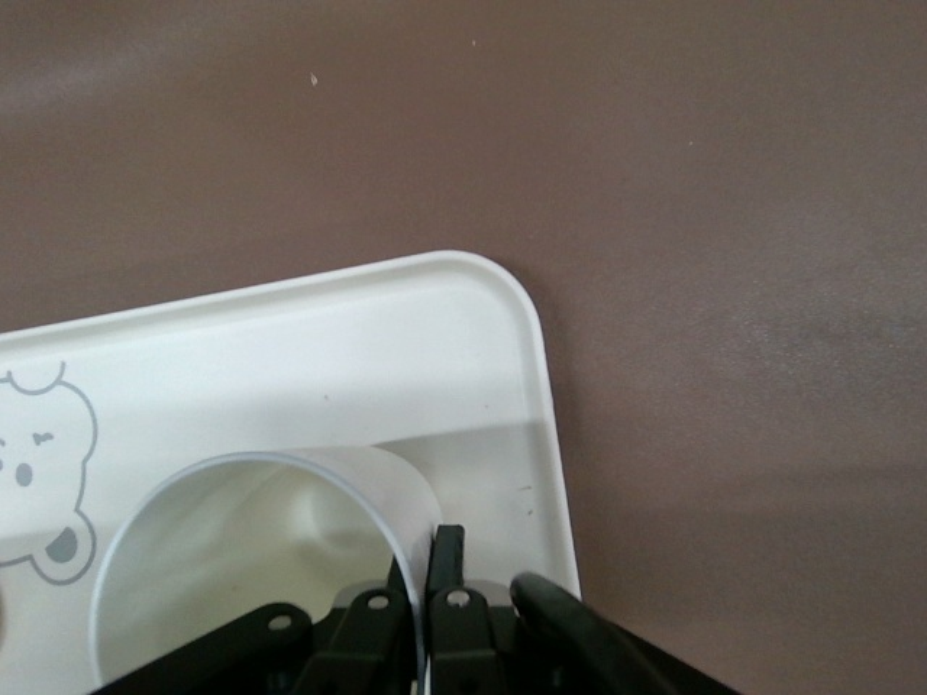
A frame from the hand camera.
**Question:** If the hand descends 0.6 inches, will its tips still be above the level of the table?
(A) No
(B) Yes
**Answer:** B

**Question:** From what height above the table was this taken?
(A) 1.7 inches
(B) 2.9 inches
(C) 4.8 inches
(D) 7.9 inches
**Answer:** D

